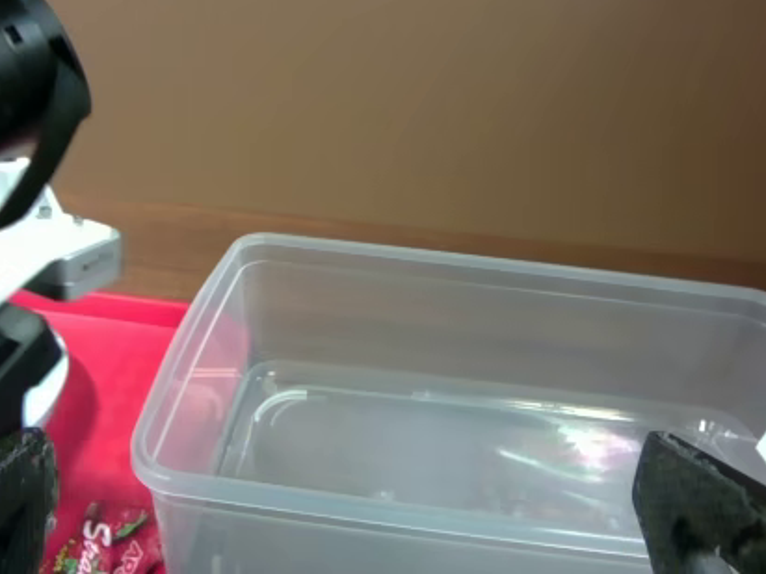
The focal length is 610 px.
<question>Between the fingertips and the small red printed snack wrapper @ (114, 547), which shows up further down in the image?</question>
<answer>The small red printed snack wrapper @ (114, 547).</answer>
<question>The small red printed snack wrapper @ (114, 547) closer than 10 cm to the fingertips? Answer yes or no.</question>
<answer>No.</answer>
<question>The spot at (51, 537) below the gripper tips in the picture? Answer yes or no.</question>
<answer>Yes.</answer>
